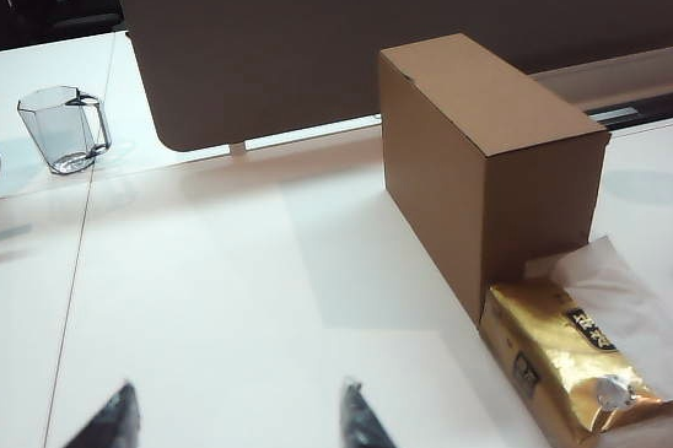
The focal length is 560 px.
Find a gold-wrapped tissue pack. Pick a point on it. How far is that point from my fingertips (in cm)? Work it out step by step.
Where the fingertips would meet: at (238, 406), depth: about 9.5 cm
Gold-wrapped tissue pack: at (581, 389), depth: about 35.2 cm
Forward = object depth - fingertip depth = 35.2 - 9.5 = 25.7 cm
Right of the fingertips: about 19.0 cm
Down from the fingertips: about 9.2 cm
Total distance = sqrt(forward^2 + right^2 + down^2) = sqrt(25.7^2 + 19.0^2 + 9.2^2) = 33.3 cm
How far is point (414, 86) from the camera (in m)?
0.497
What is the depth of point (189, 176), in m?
0.756
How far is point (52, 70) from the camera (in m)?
1.214
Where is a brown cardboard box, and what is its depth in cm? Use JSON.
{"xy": [494, 162], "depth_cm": 38.7}
